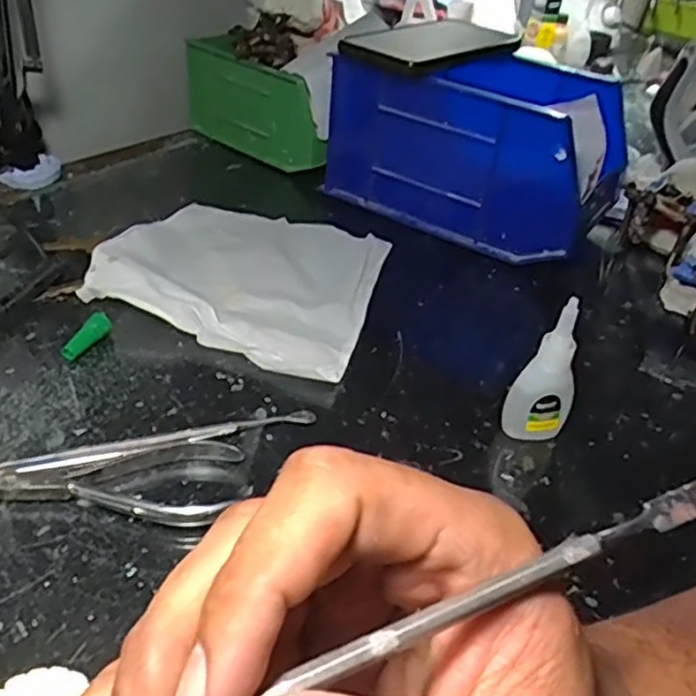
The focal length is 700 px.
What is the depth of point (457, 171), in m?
0.514
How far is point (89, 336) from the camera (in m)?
0.406
